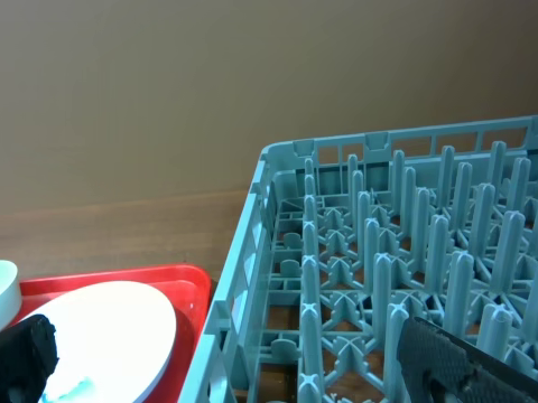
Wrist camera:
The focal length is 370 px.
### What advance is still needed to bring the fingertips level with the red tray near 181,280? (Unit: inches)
10.9

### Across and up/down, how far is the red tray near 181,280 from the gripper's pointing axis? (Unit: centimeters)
left 5.5; down 19.2

